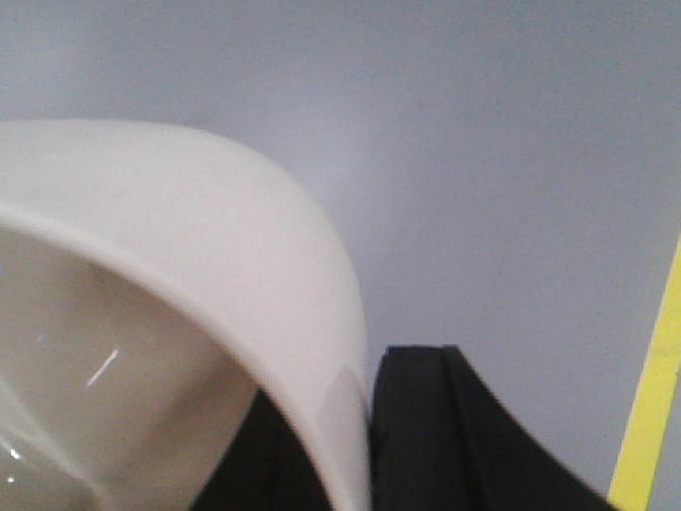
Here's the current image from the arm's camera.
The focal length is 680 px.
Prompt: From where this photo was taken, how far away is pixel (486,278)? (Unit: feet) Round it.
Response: 4

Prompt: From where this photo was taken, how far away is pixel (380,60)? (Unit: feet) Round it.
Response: 5

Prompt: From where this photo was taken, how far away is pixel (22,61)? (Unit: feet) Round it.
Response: 6

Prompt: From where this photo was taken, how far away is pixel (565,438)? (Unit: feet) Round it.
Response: 4

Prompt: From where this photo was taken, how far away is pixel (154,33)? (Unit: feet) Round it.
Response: 6

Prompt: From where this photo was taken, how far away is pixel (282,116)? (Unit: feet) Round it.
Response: 5

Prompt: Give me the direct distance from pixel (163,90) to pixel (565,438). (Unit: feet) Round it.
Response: 4

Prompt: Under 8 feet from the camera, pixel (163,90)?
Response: Yes.

